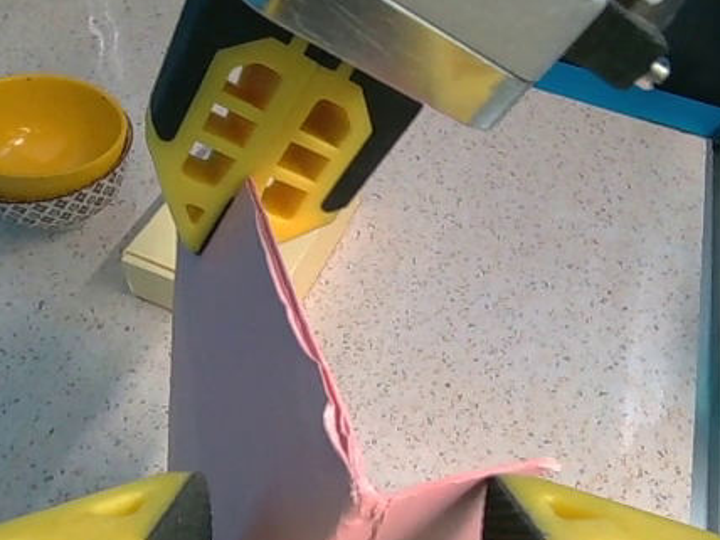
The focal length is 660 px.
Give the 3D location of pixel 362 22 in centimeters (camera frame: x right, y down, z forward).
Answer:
(0.0, -3.0, 7.8)

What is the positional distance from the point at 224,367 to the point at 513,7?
0.266ft

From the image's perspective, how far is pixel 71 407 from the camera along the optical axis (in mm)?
380

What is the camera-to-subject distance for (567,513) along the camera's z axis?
7.8 cm

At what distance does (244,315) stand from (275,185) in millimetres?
50

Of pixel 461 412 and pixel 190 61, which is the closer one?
pixel 190 61

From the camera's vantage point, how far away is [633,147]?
22.97 inches

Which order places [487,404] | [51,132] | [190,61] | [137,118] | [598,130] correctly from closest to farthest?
[190,61], [487,404], [51,132], [137,118], [598,130]

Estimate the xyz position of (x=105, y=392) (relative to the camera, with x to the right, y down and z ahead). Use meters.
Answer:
(-0.154, 0.074, 0.388)

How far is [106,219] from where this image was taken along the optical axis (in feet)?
1.55

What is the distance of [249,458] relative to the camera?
0.332ft

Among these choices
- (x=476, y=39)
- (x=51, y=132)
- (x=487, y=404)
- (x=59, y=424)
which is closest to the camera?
(x=476, y=39)

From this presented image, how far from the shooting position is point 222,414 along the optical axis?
0.389 ft

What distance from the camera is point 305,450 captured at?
0.279 feet

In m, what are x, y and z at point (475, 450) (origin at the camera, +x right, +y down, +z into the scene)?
(0.068, 0.107, 0.391)

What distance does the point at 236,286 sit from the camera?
0.13m

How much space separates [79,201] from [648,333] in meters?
0.39

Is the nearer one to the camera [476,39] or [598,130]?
[476,39]

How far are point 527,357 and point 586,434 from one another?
6.0 cm

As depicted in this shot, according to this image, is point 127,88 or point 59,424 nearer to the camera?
point 59,424

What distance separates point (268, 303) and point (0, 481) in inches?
12.58

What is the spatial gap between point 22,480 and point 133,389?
7.6 cm

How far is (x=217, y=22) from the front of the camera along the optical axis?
12.9cm
